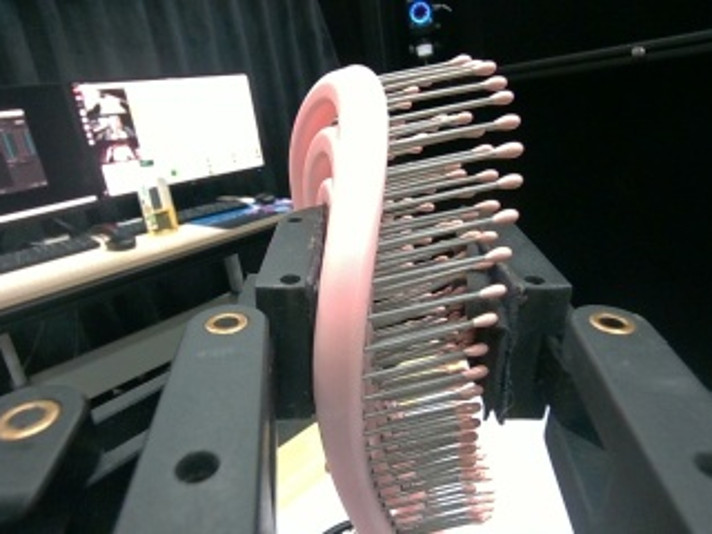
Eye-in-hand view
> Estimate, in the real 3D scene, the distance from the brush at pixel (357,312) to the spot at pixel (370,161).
Around 0.03 m.
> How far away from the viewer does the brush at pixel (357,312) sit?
Looks like 0.08 m.
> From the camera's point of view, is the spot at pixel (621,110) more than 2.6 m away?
no
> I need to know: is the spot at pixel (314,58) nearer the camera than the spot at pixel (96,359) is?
no
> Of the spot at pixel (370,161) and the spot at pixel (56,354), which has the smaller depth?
Going with the spot at pixel (370,161).
